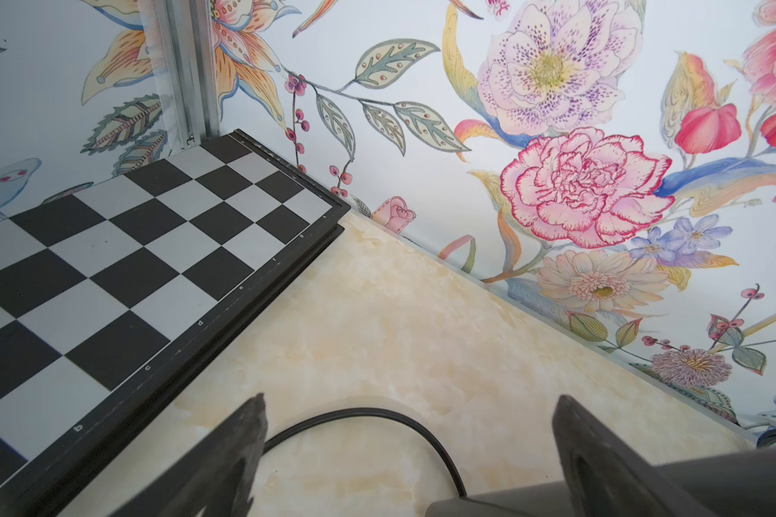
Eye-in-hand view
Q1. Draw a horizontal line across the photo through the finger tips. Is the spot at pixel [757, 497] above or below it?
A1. below

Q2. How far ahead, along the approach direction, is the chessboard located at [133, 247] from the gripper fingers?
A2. 13.4 cm

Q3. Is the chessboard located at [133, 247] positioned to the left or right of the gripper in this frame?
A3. left

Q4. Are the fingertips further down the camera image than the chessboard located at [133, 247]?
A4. yes

